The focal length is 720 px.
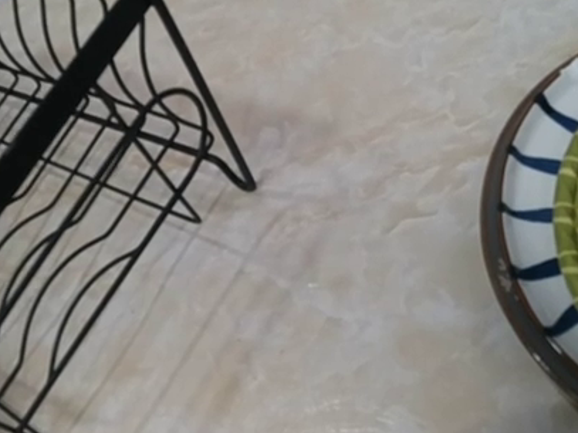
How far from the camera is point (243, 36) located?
46.4 centimetres

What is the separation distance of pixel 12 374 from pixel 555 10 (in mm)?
370

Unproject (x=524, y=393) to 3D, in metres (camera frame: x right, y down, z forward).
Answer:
(0.099, 0.073, 0.292)

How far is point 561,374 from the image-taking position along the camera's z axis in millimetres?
263

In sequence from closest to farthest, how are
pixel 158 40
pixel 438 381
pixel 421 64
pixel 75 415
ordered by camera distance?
pixel 438 381 → pixel 75 415 → pixel 421 64 → pixel 158 40

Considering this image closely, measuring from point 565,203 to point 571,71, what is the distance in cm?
8.4

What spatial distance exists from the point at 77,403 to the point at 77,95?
0.18 meters

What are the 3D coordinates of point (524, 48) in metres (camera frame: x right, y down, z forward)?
(0.129, -0.092, 0.386)

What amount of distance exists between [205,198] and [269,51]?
10.8 cm

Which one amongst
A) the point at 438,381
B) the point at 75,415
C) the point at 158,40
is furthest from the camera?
the point at 158,40

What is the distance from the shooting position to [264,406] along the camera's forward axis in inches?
12.87

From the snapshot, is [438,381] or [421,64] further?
[421,64]

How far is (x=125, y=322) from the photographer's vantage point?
377 millimetres

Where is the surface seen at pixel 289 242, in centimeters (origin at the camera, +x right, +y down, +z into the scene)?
(0.0, 1.3, 37.0)

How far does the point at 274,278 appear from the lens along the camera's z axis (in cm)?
36.1

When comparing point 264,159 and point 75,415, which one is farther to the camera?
point 264,159

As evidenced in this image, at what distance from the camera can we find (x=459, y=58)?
15.62 inches

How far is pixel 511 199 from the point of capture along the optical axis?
12.25 inches

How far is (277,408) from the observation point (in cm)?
32.4

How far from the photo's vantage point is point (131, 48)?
19.39 inches

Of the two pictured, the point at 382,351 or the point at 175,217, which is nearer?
the point at 382,351

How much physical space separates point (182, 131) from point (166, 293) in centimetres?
10.8

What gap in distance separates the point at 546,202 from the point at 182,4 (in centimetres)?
30.5
